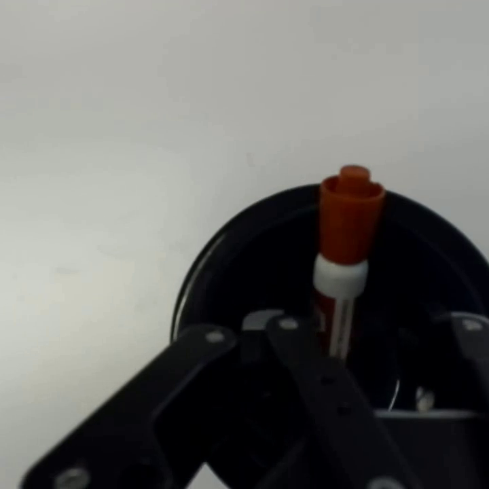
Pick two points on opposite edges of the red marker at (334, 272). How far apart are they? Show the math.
True size: about 5.5 cm
Edges: (321, 331), (358, 166)
Size in pixels = sqrt((358 - 321)^2 + (331 - 166)^2) = 169 px
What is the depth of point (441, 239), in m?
0.157
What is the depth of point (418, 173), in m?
0.264
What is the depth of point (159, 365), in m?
0.108
